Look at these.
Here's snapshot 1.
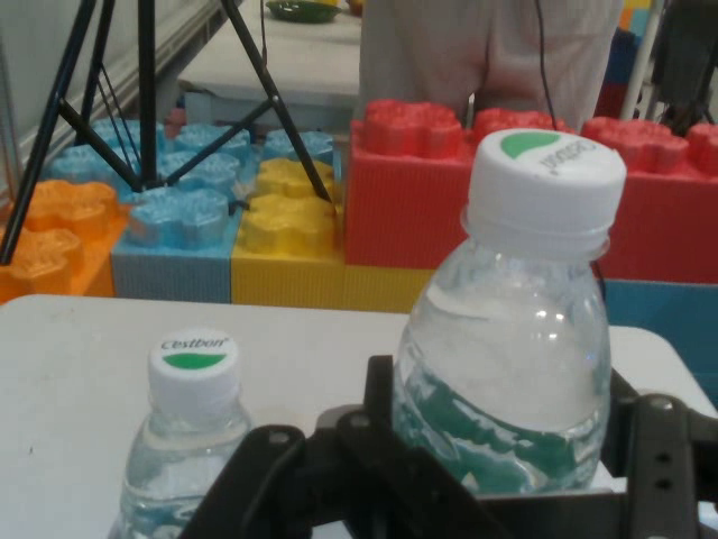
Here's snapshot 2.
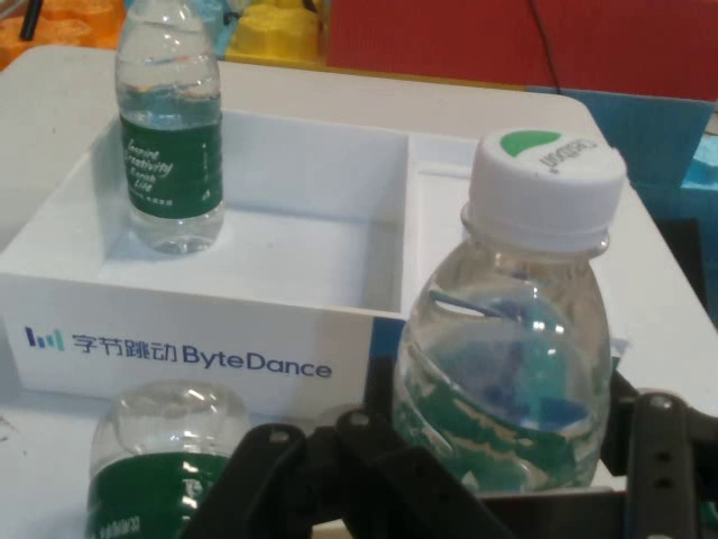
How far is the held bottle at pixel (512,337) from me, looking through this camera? 0.148 meters
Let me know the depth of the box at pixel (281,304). 0.311 meters
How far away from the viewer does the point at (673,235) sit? 1.142 meters
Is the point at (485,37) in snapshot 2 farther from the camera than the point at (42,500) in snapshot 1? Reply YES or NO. YES
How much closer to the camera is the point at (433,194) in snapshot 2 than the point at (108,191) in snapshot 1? 0.524 meters
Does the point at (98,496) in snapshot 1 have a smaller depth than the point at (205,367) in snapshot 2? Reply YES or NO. NO
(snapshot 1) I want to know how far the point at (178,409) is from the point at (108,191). 0.772 meters
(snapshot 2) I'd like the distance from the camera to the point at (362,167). 0.487 meters
